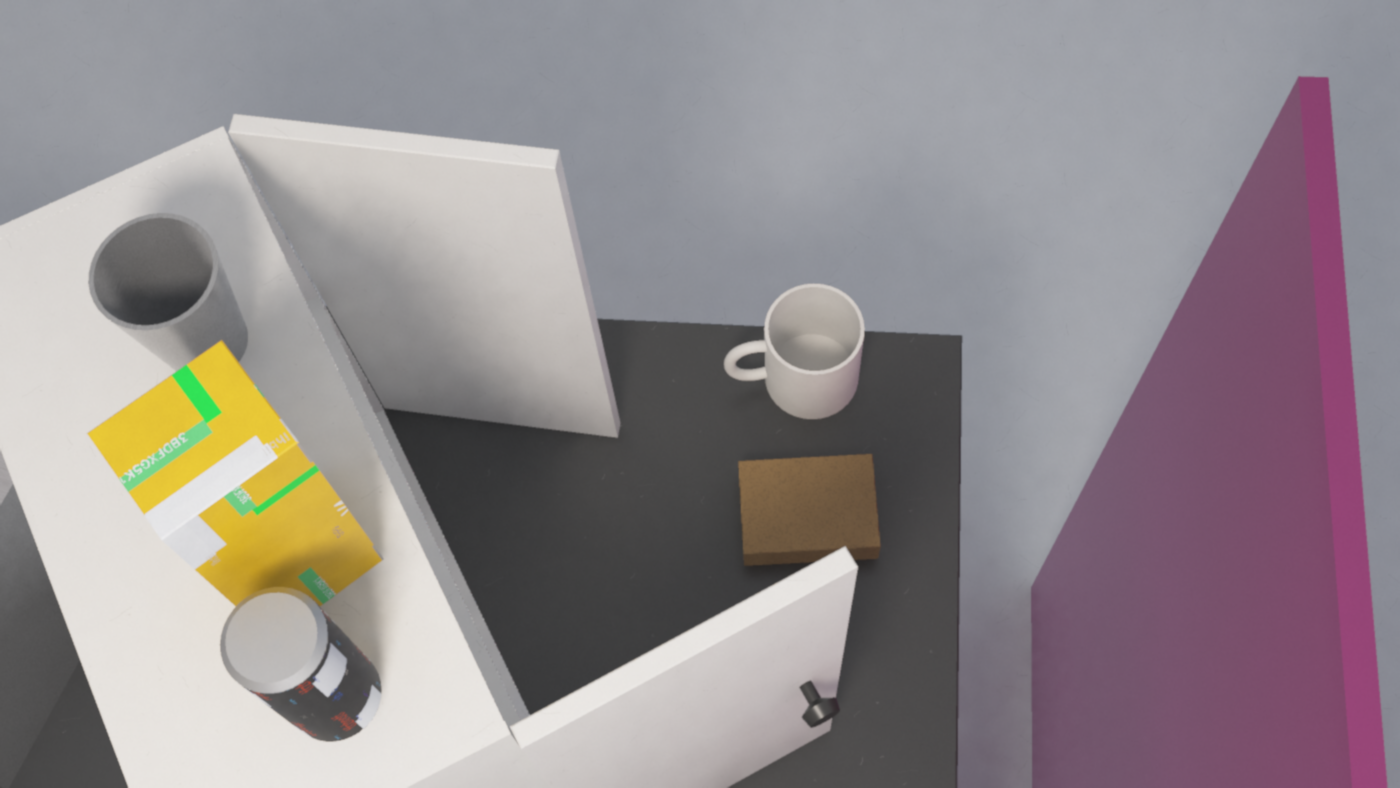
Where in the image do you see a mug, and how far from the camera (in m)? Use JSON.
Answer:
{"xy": [809, 344], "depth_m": 1.545}

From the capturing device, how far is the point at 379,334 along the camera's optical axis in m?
1.38

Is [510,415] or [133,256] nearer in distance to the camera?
[133,256]

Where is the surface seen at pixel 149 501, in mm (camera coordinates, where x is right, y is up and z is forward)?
(-257, -50, 793)

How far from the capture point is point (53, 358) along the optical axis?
1037 millimetres

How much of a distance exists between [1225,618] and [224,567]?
76.4 centimetres

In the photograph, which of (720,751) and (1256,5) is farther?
(1256,5)

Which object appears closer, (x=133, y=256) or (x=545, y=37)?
(x=133, y=256)

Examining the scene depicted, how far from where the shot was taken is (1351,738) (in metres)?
0.98

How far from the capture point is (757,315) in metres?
2.49

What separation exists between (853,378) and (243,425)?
2.503 feet

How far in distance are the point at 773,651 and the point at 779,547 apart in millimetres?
395

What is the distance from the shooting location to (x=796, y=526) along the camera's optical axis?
1447 millimetres

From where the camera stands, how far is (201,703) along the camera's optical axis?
0.95 meters

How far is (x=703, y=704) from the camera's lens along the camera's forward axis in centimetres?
107.7

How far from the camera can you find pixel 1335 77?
8.552 ft

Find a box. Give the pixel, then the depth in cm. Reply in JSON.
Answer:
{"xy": [808, 509], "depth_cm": 145.2}

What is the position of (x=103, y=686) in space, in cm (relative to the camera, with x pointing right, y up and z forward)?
(-33.7, -16.5, 95.8)

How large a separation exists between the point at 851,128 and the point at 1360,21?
81.5cm
